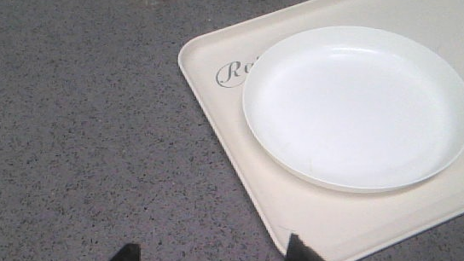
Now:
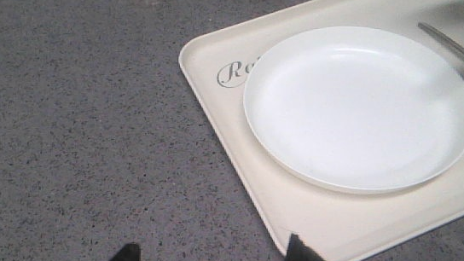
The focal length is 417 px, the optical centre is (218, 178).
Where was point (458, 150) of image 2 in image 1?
[456, 149]
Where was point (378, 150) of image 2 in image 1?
[376, 149]
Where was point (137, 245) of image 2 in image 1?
[137, 244]
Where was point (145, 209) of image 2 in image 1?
[145, 208]
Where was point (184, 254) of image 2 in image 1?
[184, 253]
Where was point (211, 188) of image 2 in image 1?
[211, 188]
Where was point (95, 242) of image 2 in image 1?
[95, 242]
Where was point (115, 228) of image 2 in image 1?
[115, 227]
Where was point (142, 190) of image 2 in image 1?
[141, 190]
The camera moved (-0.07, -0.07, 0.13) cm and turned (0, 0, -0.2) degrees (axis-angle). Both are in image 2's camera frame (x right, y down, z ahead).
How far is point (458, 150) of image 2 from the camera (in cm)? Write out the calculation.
In image 1: (456, 149)
Lens distortion: small
Corrected for the turn = (456, 149) rotated by (0, 0, 0.2) degrees = (456, 150)
Disparity in x = 456 - 458 = -2 px, too small to triangulate
Depth ~ 31.6 cm
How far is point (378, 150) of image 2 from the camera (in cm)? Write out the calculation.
In image 1: (376, 149)
Lens distortion: small
Corrected for the turn = (376, 149) rotated by (0, 0, 0.2) degrees = (376, 150)
Disparity in x = 376 - 378 = -2 px, too small to triangulate
Depth ~ 33.5 cm
